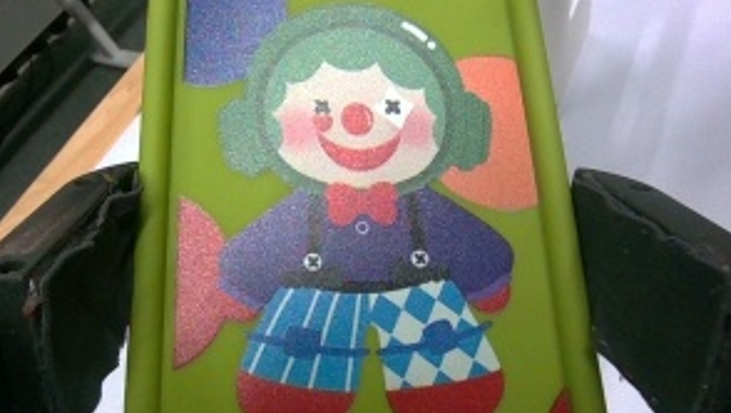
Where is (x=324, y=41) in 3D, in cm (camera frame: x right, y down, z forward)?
(-0.7, -2.9, 9.3)

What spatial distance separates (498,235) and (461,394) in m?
0.03

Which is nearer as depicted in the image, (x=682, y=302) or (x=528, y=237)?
(x=682, y=302)

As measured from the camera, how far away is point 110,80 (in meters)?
1.75

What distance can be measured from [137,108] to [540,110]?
470 millimetres

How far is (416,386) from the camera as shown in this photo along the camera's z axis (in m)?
0.08

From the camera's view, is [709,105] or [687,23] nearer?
[709,105]

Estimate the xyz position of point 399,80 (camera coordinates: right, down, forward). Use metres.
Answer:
(0.005, -0.022, 0.093)

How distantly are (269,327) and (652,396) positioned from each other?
5.3 centimetres

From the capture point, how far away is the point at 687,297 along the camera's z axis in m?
0.07

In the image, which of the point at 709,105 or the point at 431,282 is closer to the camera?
the point at 431,282

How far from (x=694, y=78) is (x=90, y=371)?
0.33 m

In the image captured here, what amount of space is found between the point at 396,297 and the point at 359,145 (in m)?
0.03

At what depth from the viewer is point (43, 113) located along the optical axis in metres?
1.75

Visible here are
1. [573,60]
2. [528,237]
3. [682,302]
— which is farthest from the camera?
[573,60]

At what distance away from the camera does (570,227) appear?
0.295 feet

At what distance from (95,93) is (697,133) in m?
1.83

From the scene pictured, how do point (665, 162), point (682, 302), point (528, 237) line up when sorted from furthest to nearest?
point (665, 162) > point (528, 237) > point (682, 302)

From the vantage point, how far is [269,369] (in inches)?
3.15

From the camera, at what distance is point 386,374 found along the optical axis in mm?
83

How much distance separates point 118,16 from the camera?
201.1cm

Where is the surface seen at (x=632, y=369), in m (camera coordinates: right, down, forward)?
(0.037, 0.023, 0.081)

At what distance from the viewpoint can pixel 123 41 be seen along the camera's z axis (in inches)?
74.63
